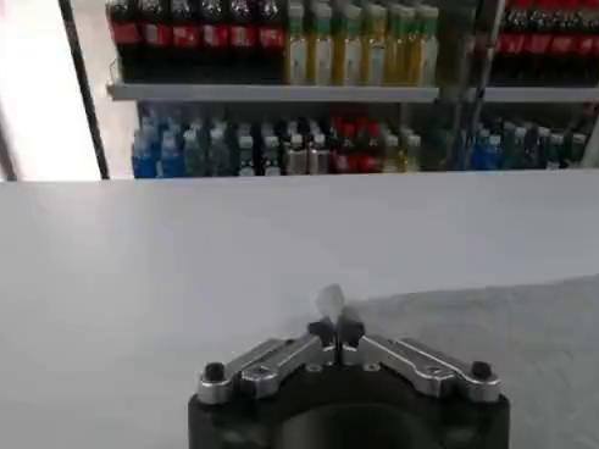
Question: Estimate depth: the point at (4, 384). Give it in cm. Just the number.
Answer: 19.0

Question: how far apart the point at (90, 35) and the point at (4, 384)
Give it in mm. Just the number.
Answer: 1619

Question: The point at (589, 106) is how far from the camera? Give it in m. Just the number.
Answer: 1.392

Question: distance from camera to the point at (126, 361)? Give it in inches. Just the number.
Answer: 8.0

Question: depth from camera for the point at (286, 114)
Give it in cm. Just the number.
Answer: 134.5

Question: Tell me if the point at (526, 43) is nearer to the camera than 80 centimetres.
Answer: no

